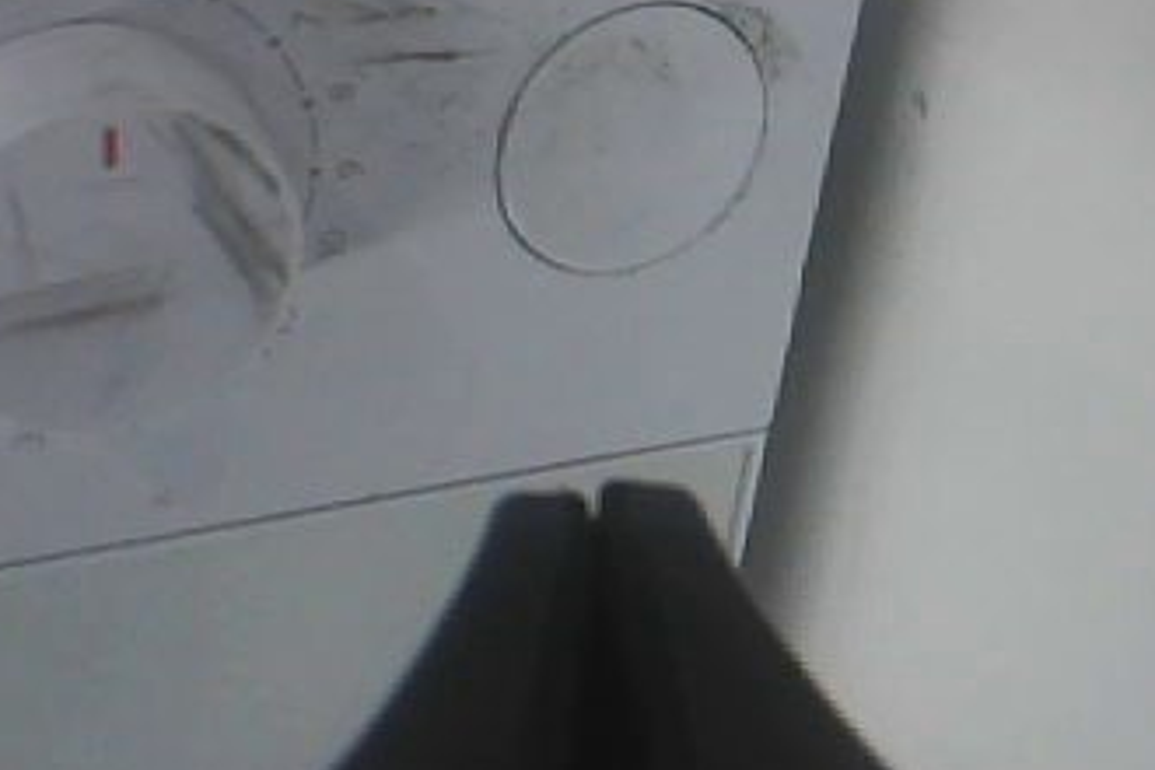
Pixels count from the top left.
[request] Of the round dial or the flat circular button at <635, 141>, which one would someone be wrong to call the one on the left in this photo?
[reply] the flat circular button
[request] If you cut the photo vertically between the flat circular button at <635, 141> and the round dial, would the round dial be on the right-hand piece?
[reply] no
